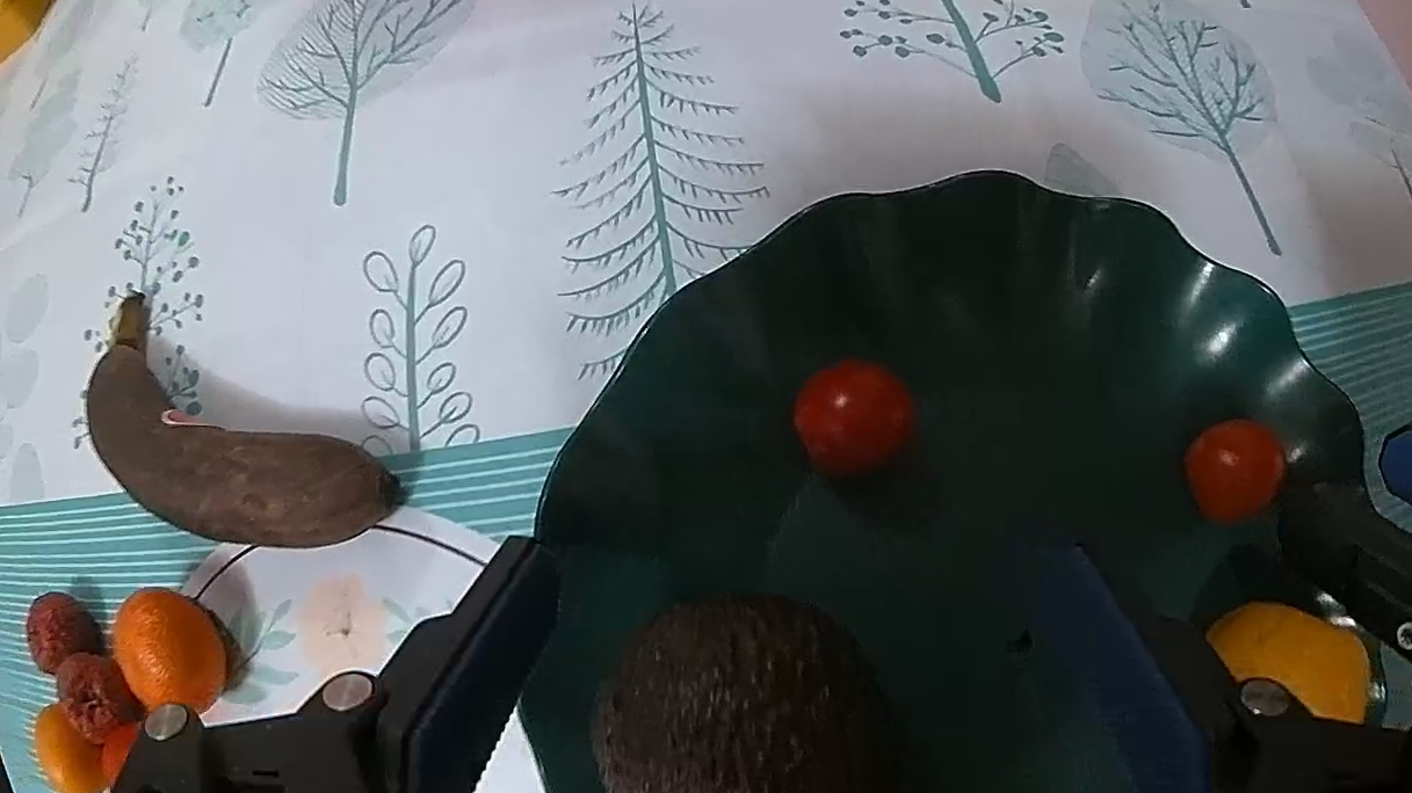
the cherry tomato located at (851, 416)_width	2.7 cm
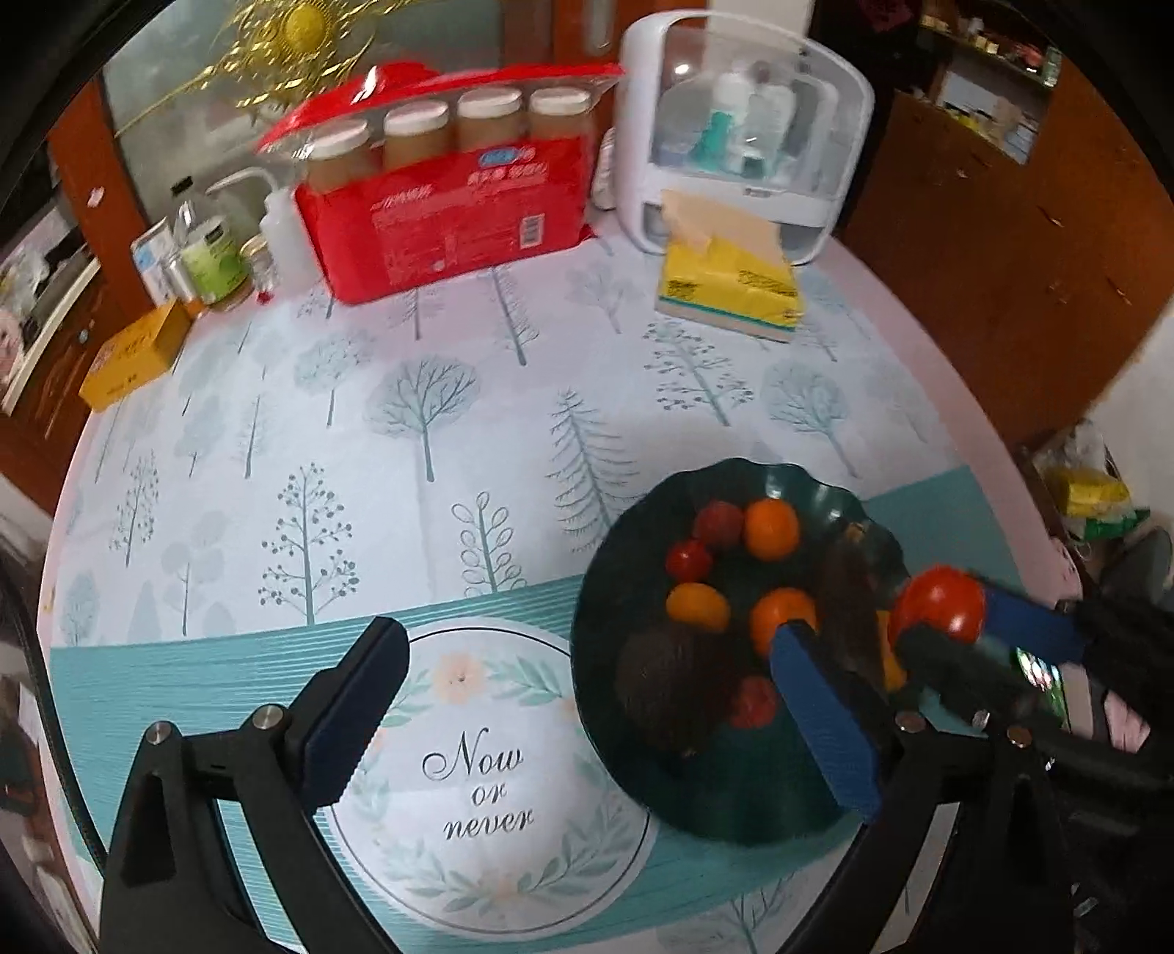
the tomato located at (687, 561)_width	2.6 cm
